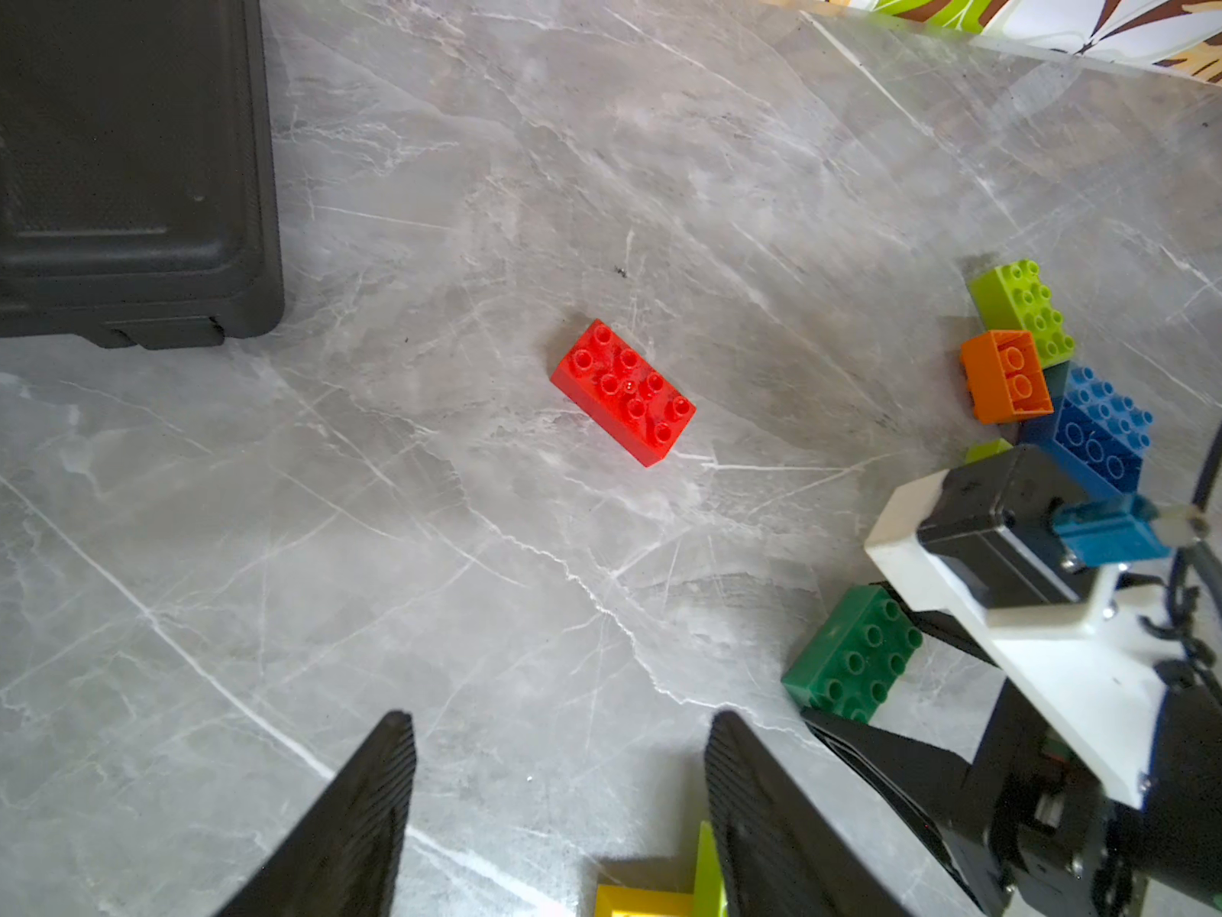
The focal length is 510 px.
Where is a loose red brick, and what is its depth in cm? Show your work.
Location: (622, 390)
Edges: (573, 347), (675, 442)
Span in pixels = √((675 - 573)² + (442 - 347)²) = 139 px
Physical span ≈ 6.2 cm
Depth = focal length · physical span / span in pixels = 510 · 6.2 / 139 = 22.7 cm
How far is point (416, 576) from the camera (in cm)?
21.9
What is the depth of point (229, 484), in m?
0.210
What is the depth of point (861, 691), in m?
0.236
